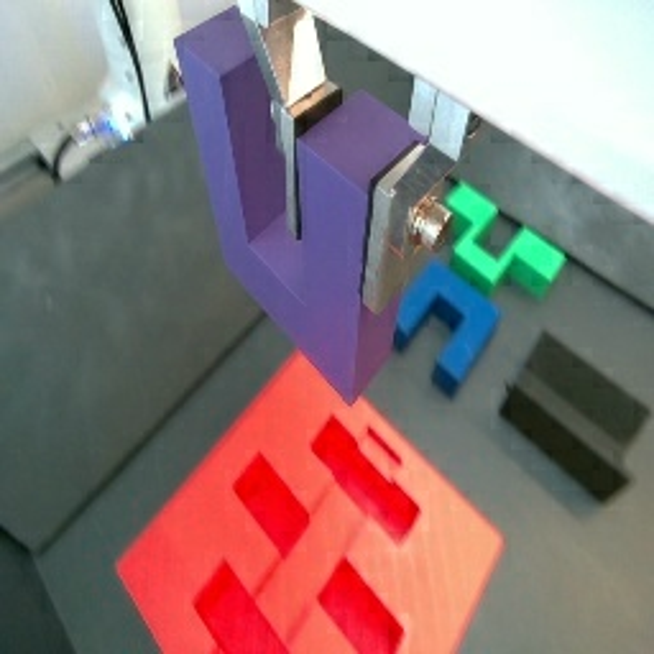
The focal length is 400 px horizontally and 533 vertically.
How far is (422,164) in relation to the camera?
0.12 meters

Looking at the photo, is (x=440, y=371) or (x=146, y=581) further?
(x=440, y=371)

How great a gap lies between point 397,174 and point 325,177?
0.99 inches

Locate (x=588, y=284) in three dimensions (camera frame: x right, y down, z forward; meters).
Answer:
(0.364, -0.046, 0.535)

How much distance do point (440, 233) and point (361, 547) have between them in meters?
0.27

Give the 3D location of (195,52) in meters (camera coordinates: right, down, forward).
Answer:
(-0.050, -0.083, 0.159)

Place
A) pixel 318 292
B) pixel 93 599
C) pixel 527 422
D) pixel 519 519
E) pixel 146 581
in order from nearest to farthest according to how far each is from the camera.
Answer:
pixel 318 292
pixel 146 581
pixel 93 599
pixel 519 519
pixel 527 422

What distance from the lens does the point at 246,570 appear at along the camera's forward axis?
32.3 centimetres

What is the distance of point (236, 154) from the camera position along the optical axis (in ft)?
0.57

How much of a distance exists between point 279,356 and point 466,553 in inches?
10.09

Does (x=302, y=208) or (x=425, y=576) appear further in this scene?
(x=425, y=576)

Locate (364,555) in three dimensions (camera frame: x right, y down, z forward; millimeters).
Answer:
(37, 140, 329)

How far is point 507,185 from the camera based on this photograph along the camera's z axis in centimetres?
60.5

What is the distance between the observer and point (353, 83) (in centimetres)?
58.5

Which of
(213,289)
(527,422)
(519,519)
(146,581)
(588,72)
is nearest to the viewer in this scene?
(588,72)

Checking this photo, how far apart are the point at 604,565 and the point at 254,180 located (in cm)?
41.5

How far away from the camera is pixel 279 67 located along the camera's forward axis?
12.7 cm

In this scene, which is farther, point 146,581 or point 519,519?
point 519,519

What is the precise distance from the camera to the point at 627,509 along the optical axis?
0.40 meters

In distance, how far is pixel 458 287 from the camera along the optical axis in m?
0.49

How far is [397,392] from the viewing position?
0.46m

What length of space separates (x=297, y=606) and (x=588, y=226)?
1.749 feet

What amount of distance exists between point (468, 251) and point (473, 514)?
0.893ft
